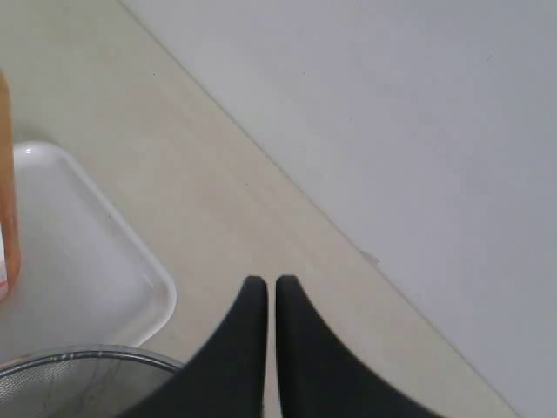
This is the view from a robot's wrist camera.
Along the camera's viewing axis, the white tray located at (131, 262) is 35.2 centimeters out.
The camera sees the spot at pixel (372, 141) at a depth of 39.6 centimeters.
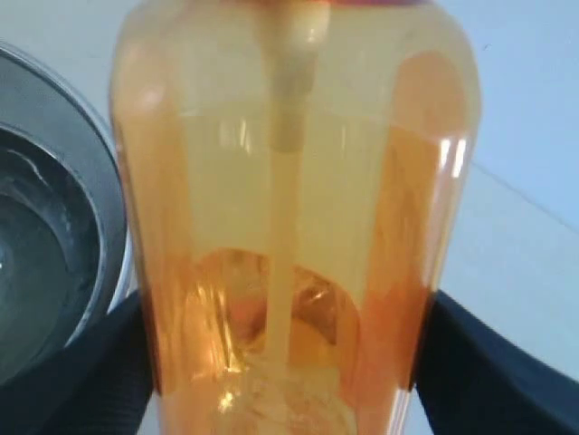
Along the camera's viewing axis, the spot at pixel (521, 222) is 44.5 centimeters out.
The camera sees the spot at pixel (480, 35) at a depth of 36.5 centimeters.
